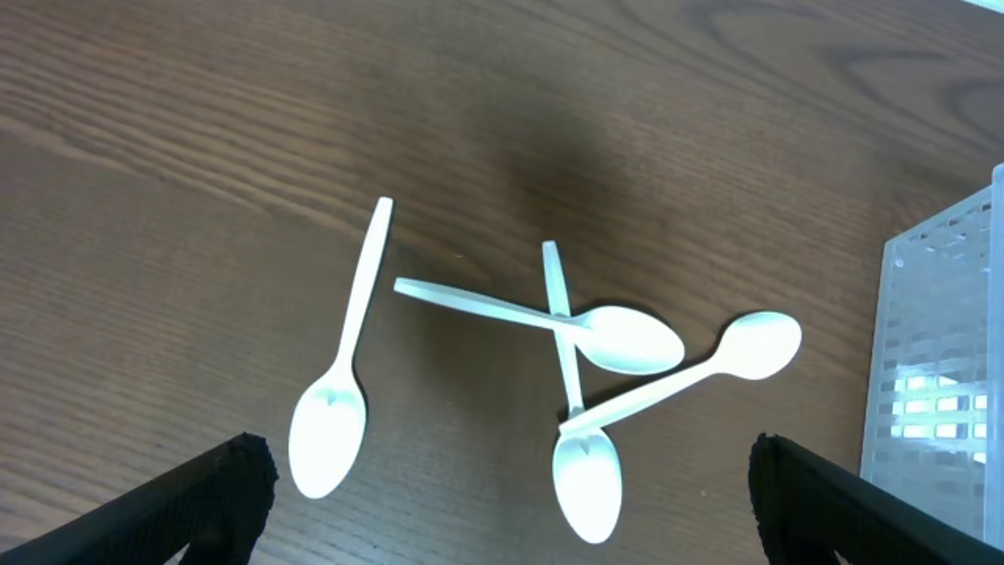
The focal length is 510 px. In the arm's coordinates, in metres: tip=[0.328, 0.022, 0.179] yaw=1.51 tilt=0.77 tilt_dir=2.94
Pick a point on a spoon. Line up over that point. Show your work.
Spoon: pixel (330, 415)
Where the gripper would land: (456, 451)
Error right in the image ≈ -0.066 m
Error up in the image ≈ 0.018 m
Image right, in the arm's axes = (cos(yaw), sin(yaw)) = (cos(1.51), sin(1.51)) = (0.061, 0.998)
Image up, in the arm's axes = (-sin(yaw), cos(yaw)) = (-0.998, 0.061)
Move = error right · image right + error up · image up = -0.066 · (0.061, 0.998) + 0.018 · (-0.998, 0.061) = (-0.022, -0.065) m
Goal = tip + move = (0.328, 0.022) + (-0.022, -0.065) = (0.306, -0.043) m
Length of the move = √((-0.022)² + (-0.065)²) = 0.069 m
Lined up before the move (within 0.02 m)? 0.069 ≥ 0.02, so no
